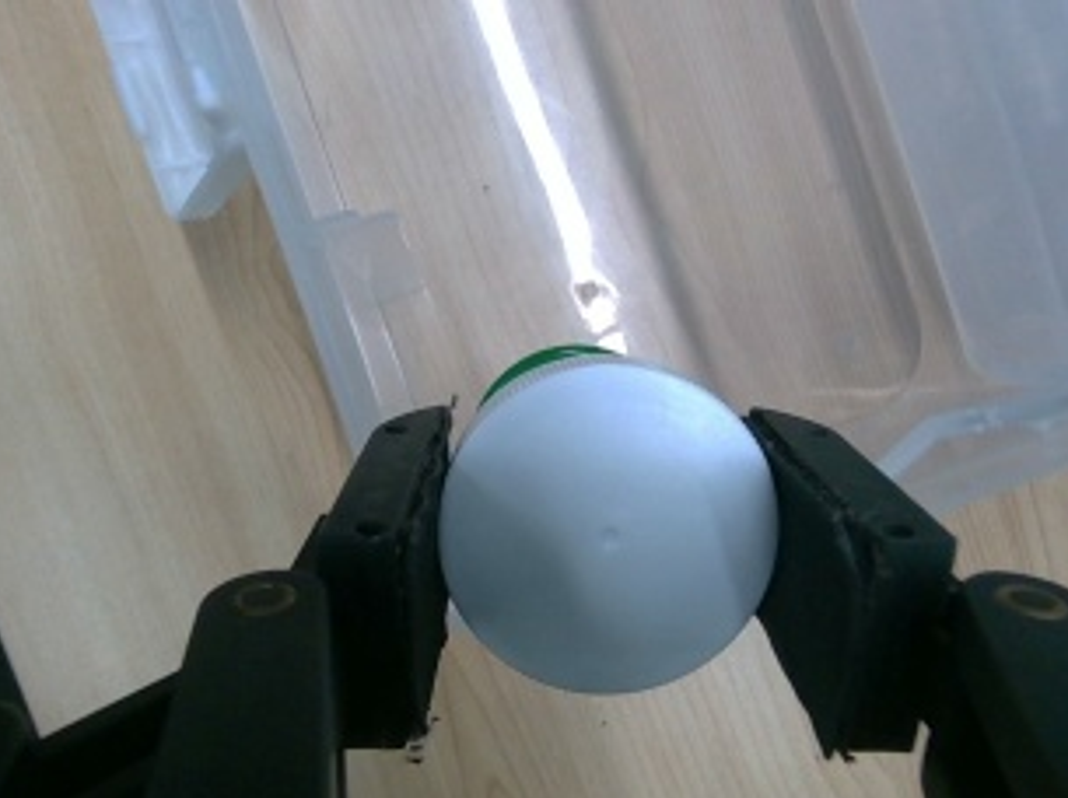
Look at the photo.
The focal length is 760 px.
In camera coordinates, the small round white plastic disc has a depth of three inches.
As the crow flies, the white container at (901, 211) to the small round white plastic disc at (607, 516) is nine inches.
